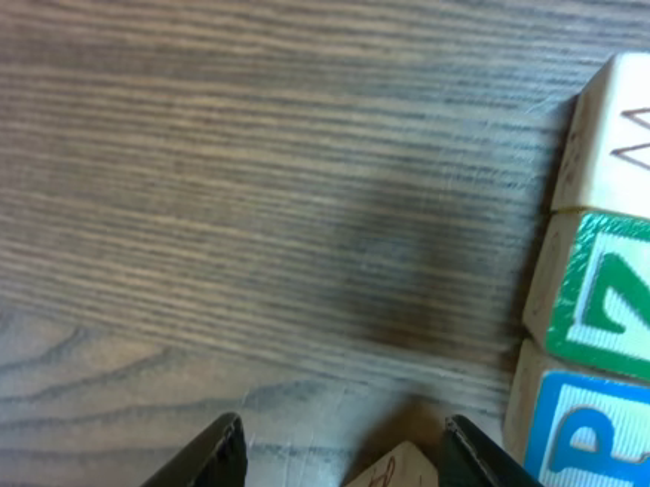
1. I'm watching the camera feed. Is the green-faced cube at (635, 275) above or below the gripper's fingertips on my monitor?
Above.
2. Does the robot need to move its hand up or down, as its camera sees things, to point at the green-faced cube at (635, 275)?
Up.
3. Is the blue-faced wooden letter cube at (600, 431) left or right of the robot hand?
Right.
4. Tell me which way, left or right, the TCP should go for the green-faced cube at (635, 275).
Right.
